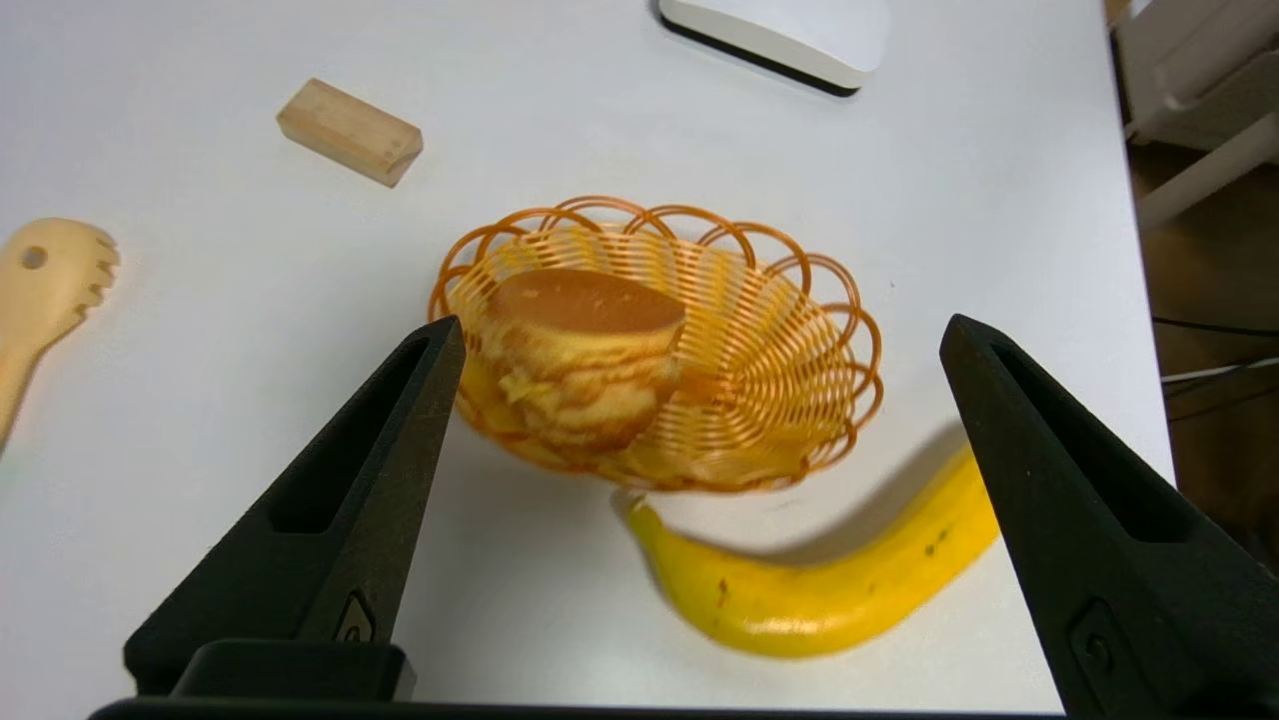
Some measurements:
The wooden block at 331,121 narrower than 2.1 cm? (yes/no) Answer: no
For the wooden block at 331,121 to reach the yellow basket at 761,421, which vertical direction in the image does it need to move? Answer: down
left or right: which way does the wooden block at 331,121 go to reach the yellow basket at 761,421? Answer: right
